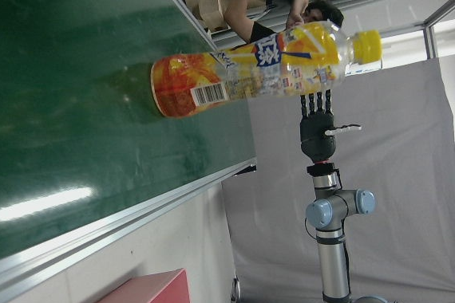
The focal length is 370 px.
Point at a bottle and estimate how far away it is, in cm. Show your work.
Position in the image: (305, 59)
Edges: (261, 39), (272, 94)
Size in the image = √((272 − 261)² + (94 − 39)²) = 56 px
Real size ≈ 5.4 cm
Depth = focal length × real size / size in the image = 370 × 5.4 / 56 = 35.7 cm
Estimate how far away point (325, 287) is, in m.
1.104
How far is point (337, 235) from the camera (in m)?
1.065
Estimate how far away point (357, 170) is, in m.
1.500
